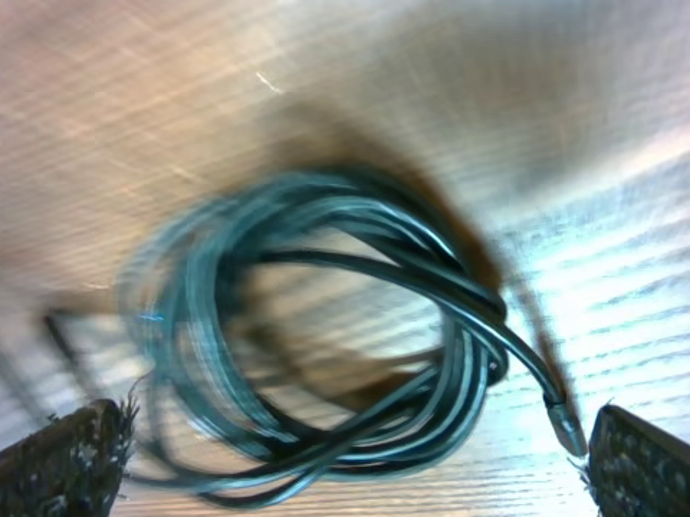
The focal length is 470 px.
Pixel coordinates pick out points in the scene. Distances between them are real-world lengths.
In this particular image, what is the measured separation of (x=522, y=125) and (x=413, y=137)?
0.030 meters

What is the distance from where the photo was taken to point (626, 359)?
147 millimetres

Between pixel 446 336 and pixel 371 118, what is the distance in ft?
0.245

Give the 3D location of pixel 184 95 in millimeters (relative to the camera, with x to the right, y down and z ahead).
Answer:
(-48, -49, 141)

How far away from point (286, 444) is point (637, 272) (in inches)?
5.56

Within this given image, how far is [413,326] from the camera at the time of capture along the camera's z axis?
0.160 m

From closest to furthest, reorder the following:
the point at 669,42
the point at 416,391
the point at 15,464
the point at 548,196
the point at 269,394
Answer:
the point at 15,464, the point at 669,42, the point at 548,196, the point at 416,391, the point at 269,394

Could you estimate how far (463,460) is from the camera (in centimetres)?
18.4

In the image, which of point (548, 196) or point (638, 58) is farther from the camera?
point (548, 196)

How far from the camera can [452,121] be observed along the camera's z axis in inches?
4.97

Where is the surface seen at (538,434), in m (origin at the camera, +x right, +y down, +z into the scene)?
(0.072, 0.065, 0.169)

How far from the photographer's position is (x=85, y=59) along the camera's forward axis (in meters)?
0.144

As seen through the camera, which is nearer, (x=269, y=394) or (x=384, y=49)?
(x=384, y=49)

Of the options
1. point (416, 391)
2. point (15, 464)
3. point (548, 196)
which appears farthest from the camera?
point (416, 391)

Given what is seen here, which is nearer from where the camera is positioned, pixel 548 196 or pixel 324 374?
pixel 548 196

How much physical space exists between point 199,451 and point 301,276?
0.382ft

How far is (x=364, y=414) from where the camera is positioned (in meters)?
0.175

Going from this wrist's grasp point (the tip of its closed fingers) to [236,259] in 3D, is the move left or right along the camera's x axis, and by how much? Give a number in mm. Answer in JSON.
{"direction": "left", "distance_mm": 41}

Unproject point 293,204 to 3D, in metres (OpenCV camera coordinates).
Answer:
(-0.016, -0.017, 0.145)

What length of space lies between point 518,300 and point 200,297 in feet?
0.364

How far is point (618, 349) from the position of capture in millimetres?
146

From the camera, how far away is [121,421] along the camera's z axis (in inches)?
3.83

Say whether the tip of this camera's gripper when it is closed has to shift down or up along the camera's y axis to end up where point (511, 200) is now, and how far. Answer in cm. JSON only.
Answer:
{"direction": "up", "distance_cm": 5.1}

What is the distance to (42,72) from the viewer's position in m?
0.149

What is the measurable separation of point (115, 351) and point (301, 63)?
0.146 meters

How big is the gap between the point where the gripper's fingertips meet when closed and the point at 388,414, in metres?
0.080

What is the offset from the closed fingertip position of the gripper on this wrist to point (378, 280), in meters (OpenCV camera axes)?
(0.007, -0.027, 0.060)
